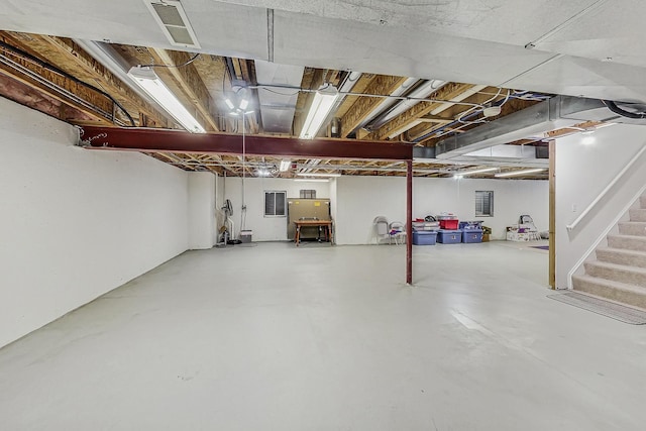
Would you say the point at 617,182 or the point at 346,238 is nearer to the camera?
the point at 617,182

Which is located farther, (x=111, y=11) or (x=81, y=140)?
(x=81, y=140)

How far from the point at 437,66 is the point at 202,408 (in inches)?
99.2

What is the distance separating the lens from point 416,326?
114 inches

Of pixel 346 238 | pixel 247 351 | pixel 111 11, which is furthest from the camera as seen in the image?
pixel 346 238

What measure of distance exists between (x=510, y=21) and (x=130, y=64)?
265 cm

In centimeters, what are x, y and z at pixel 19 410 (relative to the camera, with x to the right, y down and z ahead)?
(-191, 123, 169)

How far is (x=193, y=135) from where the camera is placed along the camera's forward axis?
3.77 metres

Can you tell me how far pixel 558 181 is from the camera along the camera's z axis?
165 inches

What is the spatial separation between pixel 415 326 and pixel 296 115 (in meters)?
3.04

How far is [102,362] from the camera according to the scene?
2.21 metres

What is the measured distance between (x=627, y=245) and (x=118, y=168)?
25.4 feet

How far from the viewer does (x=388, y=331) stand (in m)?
2.77

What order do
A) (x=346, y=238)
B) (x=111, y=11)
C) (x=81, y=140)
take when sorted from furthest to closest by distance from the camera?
1. (x=346, y=238)
2. (x=81, y=140)
3. (x=111, y=11)

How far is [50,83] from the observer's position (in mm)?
2312

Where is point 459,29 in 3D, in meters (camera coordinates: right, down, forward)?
(0.59, -0.81, 1.17)

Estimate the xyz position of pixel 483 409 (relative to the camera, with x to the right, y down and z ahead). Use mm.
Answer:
(1015, 1222, 1690)

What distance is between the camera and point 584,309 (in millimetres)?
3355

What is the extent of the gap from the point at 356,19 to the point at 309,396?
7.10ft

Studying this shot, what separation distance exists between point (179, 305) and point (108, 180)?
7.27 feet

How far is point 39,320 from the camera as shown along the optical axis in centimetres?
283

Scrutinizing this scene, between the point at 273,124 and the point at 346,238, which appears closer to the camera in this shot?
the point at 273,124

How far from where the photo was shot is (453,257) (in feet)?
21.9
